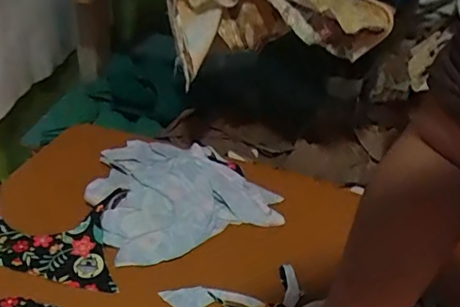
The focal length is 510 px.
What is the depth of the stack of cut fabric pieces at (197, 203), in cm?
55.5
